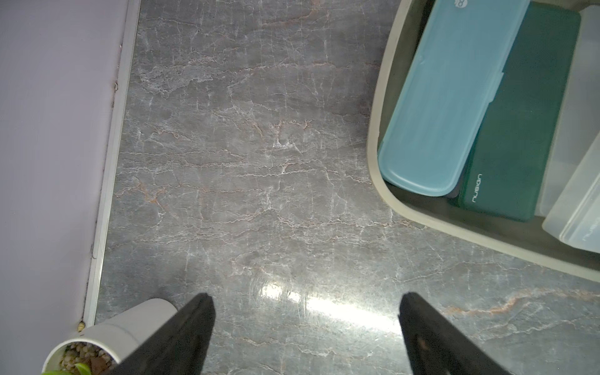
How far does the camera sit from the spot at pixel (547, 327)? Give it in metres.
Around 0.237 metres
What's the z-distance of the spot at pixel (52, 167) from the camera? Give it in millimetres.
Around 268 millimetres
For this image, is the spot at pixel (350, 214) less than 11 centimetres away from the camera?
No
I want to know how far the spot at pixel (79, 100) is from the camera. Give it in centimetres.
Around 28.1 centimetres
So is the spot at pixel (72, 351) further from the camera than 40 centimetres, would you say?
No
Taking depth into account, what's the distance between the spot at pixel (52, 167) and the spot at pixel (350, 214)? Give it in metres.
Around 0.380 metres
